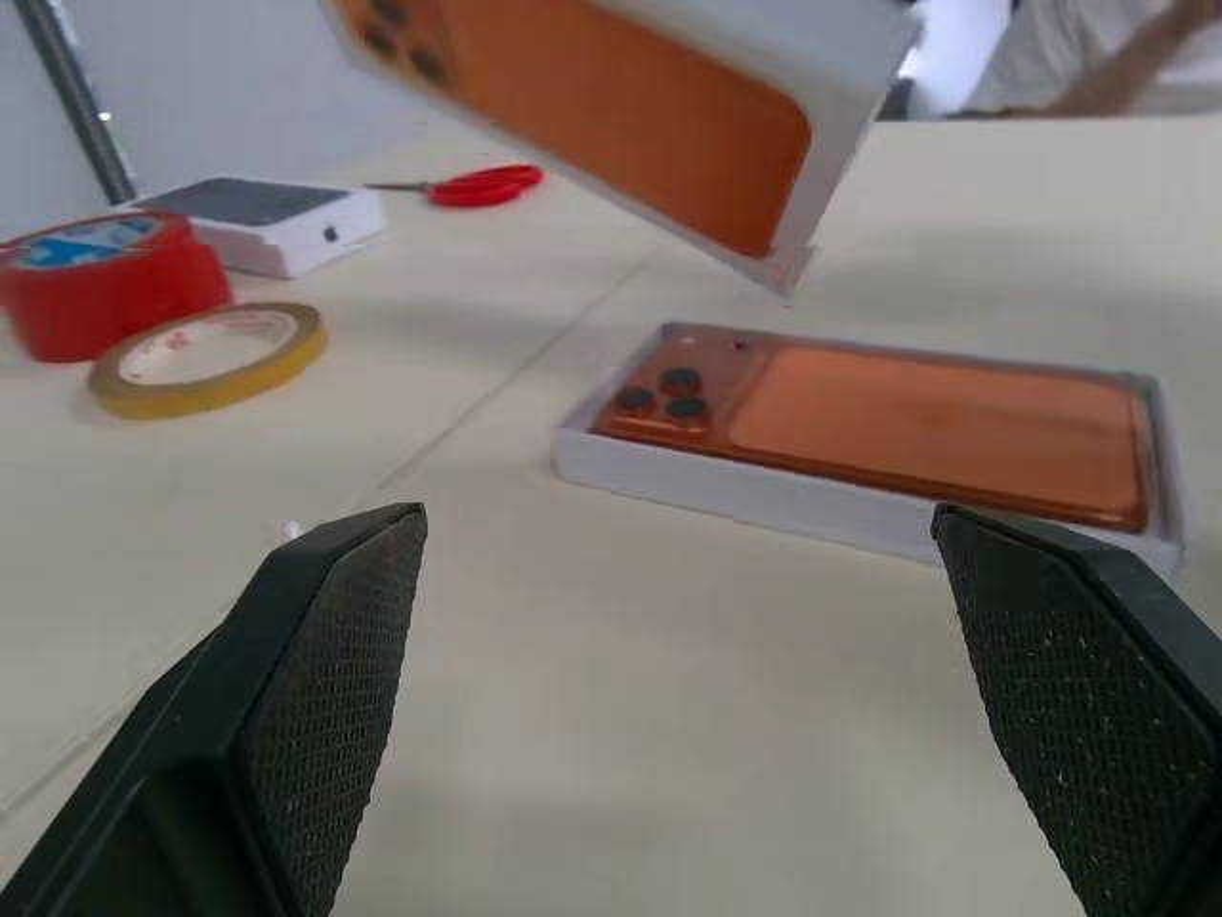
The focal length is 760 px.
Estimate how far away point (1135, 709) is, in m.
0.064
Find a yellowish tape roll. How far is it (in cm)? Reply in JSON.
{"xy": [210, 362], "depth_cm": 36.5}
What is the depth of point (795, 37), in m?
0.167
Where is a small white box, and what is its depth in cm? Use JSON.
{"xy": [821, 507], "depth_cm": 21.5}
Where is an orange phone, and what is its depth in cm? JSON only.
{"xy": [697, 392], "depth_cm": 25.3}
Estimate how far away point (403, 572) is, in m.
0.095
